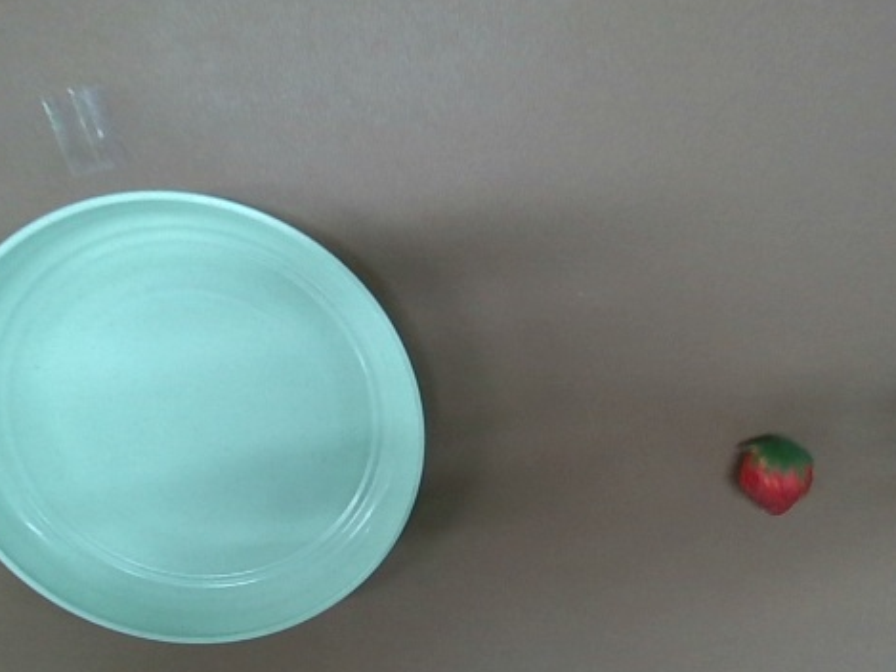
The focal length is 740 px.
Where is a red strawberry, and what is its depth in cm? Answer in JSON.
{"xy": [774, 464], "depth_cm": 33.6}
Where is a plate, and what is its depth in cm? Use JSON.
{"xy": [176, 401], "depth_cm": 31.7}
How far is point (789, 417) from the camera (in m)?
0.346
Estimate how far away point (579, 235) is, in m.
0.309
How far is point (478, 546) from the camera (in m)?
0.359
